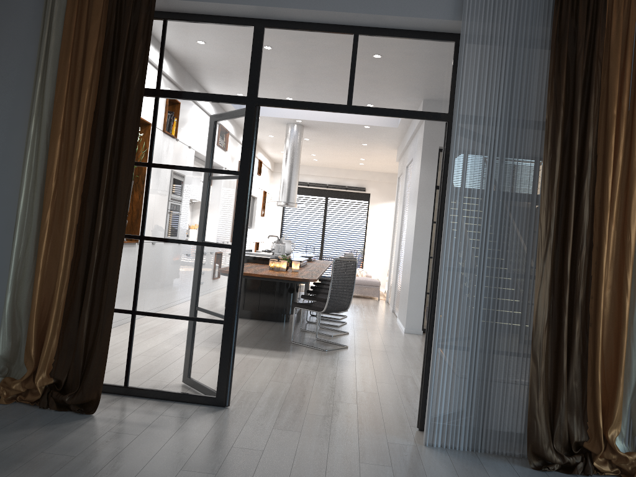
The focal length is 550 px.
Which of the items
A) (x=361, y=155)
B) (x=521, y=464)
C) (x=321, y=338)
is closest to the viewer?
(x=521, y=464)

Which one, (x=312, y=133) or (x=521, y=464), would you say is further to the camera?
(x=312, y=133)

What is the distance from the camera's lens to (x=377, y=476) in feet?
9.50

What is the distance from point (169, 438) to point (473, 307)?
197 cm

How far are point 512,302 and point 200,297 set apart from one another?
6.76 feet

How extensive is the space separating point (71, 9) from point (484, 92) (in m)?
2.76

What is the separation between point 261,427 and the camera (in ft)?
11.4

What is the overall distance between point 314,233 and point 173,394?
42.1ft

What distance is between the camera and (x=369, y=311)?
991 centimetres

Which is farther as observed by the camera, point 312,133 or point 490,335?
point 312,133

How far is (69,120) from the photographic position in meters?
3.62

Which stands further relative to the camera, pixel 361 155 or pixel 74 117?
pixel 361 155

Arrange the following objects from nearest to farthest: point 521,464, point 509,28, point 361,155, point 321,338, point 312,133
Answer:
point 521,464
point 509,28
point 321,338
point 312,133
point 361,155

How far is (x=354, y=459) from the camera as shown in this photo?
309cm

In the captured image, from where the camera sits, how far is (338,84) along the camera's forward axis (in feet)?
12.5

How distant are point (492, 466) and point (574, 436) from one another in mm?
534

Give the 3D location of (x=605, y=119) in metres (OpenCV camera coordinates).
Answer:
(1.78, -0.65, 3.41)

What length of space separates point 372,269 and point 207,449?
13.4 metres

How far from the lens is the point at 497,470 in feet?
10.3

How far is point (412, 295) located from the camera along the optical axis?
7853mm

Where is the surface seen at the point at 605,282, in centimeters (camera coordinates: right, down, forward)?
(175, 36, 335)

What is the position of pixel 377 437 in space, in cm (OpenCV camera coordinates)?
(38, 135, 348)

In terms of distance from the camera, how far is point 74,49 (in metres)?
3.65
